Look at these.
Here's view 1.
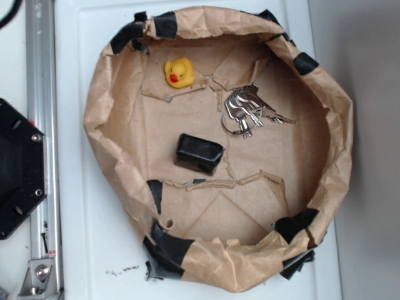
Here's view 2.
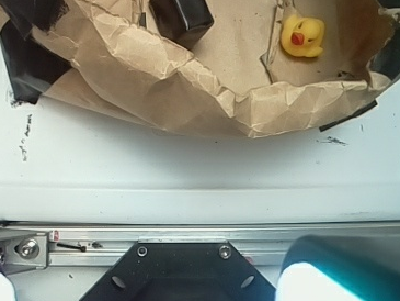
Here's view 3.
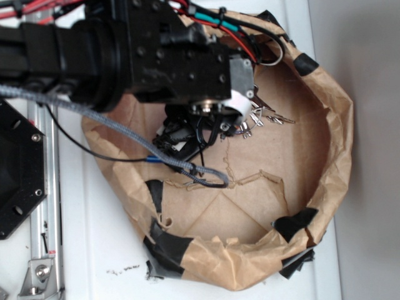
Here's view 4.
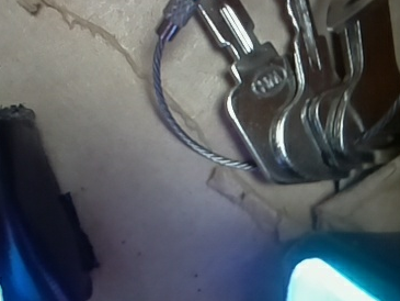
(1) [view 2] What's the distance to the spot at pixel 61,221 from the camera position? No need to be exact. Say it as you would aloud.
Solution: two hundred seventy millimetres
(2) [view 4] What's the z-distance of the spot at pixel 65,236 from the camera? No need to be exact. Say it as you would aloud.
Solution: sixty-nine millimetres
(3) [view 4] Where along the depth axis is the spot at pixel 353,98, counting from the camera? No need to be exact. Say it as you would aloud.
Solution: eighty-three millimetres
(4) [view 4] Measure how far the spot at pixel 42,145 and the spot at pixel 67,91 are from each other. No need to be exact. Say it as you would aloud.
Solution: thirteen millimetres
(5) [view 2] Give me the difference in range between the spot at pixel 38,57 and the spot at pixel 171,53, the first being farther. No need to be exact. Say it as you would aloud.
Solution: thirty-two millimetres
